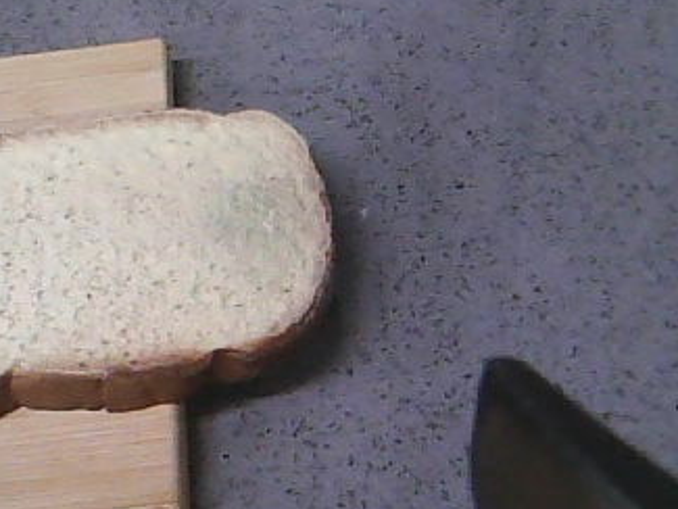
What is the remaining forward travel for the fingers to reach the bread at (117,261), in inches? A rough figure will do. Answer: 8
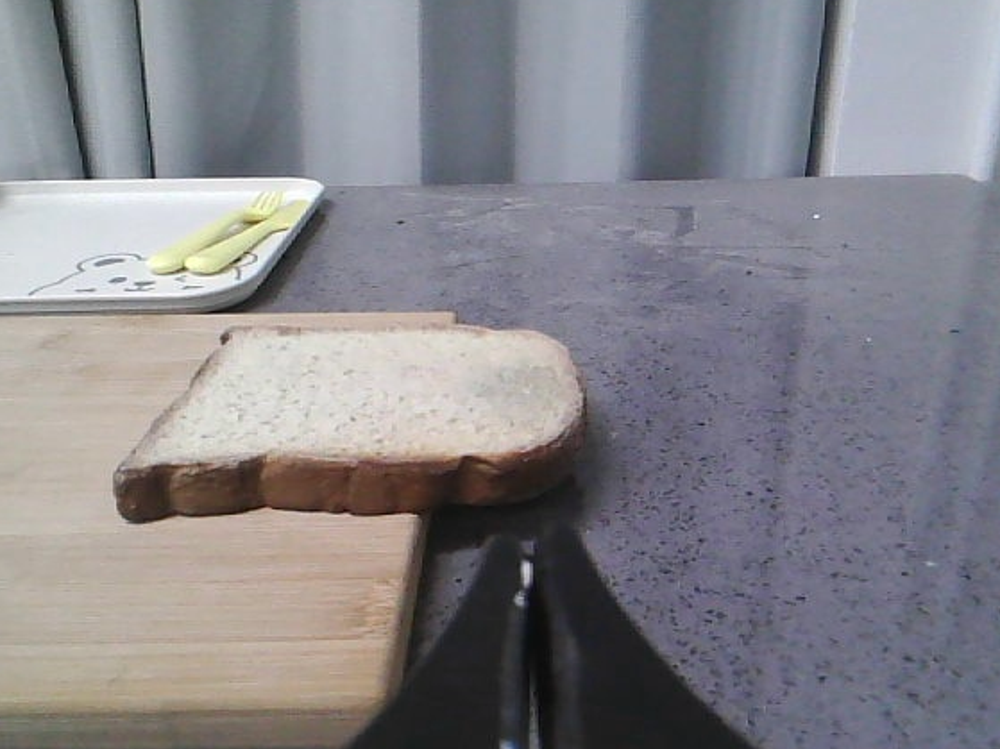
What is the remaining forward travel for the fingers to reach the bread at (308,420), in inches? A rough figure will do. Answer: 6
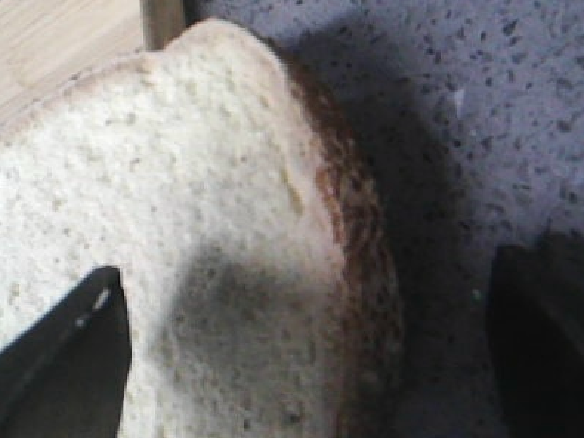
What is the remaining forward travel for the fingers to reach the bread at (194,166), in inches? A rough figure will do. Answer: 1
